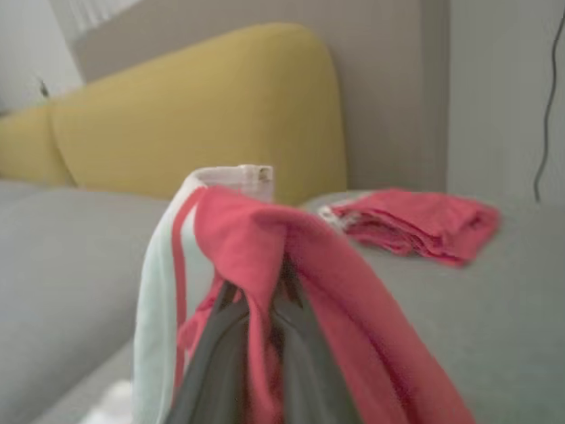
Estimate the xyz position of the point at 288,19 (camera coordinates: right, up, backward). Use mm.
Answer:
(14, 481, -854)

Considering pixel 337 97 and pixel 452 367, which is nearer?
pixel 452 367

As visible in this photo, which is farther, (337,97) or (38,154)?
(38,154)

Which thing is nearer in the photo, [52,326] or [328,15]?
[52,326]

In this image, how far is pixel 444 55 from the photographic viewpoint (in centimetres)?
85.5

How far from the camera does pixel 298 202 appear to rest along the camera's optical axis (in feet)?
2.424

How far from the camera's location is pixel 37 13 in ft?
5.008

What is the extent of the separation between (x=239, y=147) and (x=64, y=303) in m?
0.435

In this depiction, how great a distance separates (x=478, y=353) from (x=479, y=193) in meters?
0.892

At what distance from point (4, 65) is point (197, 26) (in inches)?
75.19

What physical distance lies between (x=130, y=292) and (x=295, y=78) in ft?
1.691

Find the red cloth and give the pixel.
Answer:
(260, 226)

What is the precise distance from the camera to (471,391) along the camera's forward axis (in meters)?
0.233

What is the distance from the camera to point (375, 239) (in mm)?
401

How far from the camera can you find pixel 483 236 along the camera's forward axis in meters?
0.391

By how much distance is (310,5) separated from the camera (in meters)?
0.810

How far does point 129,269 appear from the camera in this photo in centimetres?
54.2

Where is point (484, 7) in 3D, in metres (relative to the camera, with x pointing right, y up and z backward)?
(0.475, 0.482, -0.818)
